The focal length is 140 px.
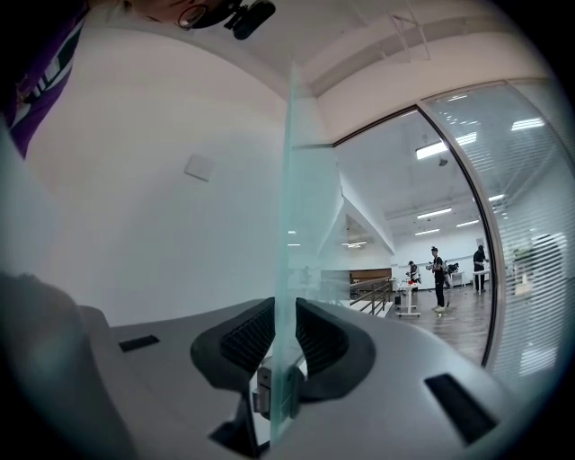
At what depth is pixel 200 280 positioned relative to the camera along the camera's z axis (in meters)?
0.360

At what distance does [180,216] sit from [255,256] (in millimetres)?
294

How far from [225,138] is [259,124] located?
278 mm

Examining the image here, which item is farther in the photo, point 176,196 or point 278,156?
point 278,156

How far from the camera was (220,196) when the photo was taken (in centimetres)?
45.0

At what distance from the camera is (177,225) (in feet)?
1.117

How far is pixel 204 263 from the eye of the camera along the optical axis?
0.378 m

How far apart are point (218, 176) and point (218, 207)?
0.398 feet

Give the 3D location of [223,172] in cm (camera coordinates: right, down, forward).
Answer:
(-24.2, -22.2, 46.8)

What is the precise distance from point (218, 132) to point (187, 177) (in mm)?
265

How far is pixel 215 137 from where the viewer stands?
45.9 cm

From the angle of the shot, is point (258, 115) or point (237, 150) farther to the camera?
point (258, 115)

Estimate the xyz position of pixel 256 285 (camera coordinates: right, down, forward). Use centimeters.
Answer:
(-11.4, 20.6, 48.7)

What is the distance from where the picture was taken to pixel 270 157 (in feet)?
2.161

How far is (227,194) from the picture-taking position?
0.470m

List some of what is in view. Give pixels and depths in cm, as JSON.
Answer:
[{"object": "small square plate", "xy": [198, 167], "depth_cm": 40.3}]

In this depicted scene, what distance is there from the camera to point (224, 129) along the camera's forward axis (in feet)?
1.606

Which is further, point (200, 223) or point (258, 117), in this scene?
point (258, 117)
